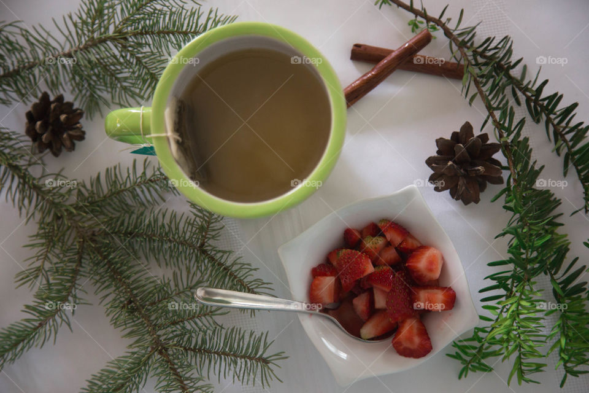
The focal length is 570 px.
Q: 90 mm of clearance, enough for the pine cone at pixel 465,164? Write 1 for yes and 0 for no.
A: 1
Q: Can u tell how long the cinnamon stick at pixel 410,63 is
Tell me briefly.
A: I'd say 82 mm.
Q: Can the hand, opened 50 mm, get around the green ceramic mug at pixel 177,79? Write 1 for yes and 0 for no.
A: 0
Q: Please work out how wide the cinnamon stick at pixel 410,63 is. Tell me briefly.
A: Just about 10 mm.
Q: Say which is nearer to the lens: the green ceramic mug at pixel 177,79 or the cinnamon stick at pixel 410,63. Tell me briefly.
A: Looks like the green ceramic mug.
Q: Quick one: is the white square bowl at pixel 329,239 under 90 mm wide? Write 1 for yes and 0 for no.
A: 0
